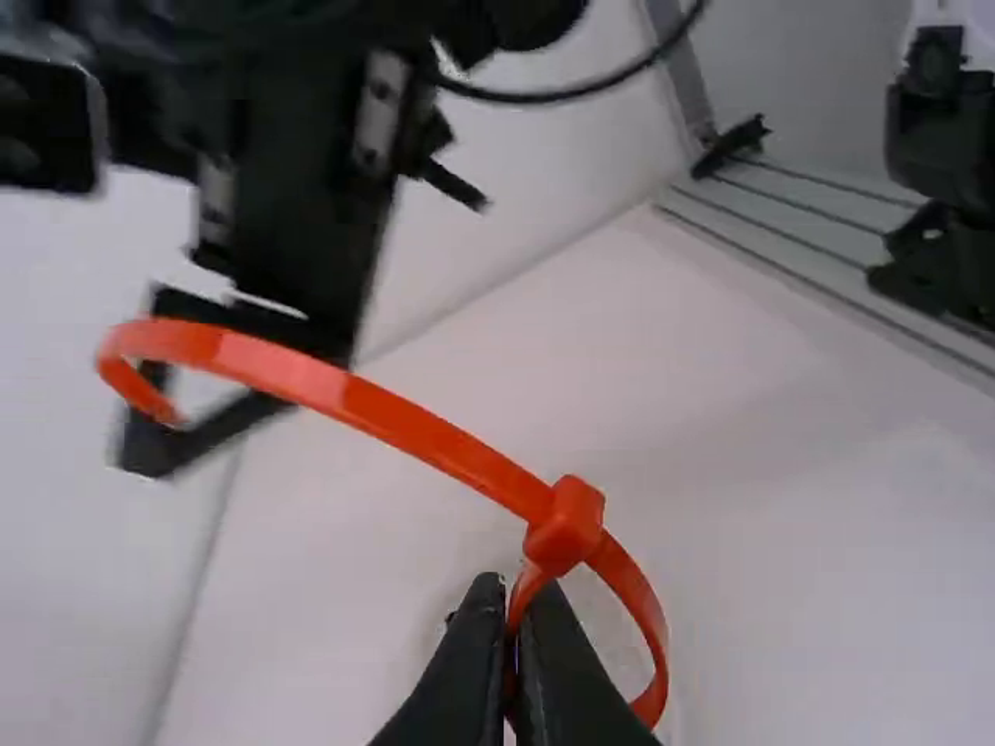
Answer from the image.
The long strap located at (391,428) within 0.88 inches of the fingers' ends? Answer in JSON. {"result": false}
